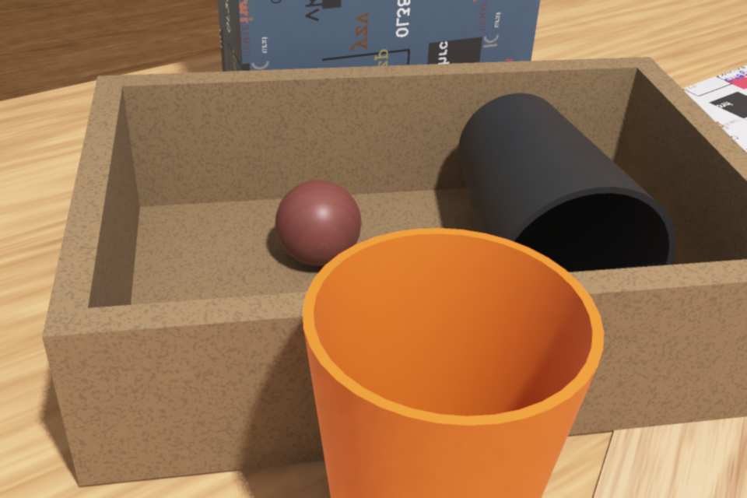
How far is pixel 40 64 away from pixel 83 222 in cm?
267.9

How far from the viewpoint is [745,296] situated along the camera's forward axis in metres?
0.326

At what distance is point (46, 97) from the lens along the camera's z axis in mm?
588

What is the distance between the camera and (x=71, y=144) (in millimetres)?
538

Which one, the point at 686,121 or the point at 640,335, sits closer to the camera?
the point at 640,335

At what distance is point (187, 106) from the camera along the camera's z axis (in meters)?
0.446

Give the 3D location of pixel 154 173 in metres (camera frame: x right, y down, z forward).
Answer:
(-0.117, -0.041, 0.465)

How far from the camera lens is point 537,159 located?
0.383m

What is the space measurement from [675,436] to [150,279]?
25.1cm

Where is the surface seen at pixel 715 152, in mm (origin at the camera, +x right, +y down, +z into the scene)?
(159, -45, 404)

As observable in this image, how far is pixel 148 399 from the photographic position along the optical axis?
0.307 meters

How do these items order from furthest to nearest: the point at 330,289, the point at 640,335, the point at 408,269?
the point at 640,335
the point at 408,269
the point at 330,289

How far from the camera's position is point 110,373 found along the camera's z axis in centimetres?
29.7

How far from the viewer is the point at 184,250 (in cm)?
44.5

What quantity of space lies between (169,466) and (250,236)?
15.6cm

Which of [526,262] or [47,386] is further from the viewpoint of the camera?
[47,386]

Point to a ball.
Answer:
(317, 222)

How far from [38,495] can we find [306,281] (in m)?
0.158
